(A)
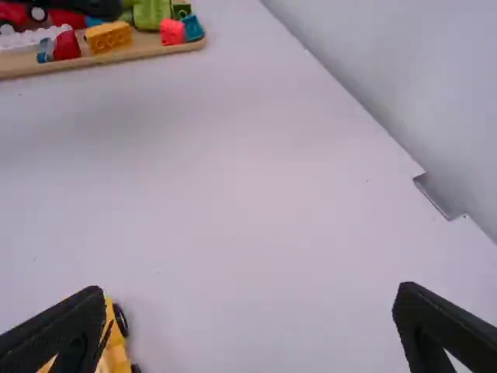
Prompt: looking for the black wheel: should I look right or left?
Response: left

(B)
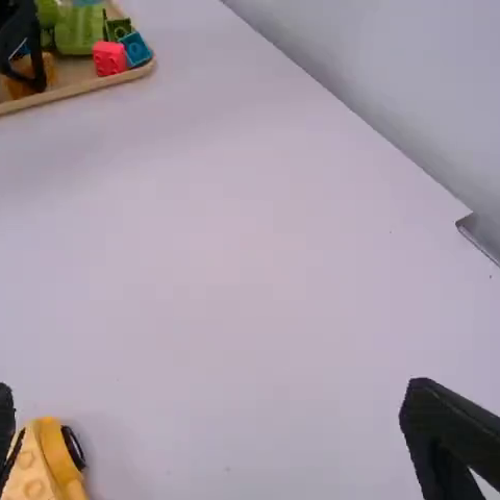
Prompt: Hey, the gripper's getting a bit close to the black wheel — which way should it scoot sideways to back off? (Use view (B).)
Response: right

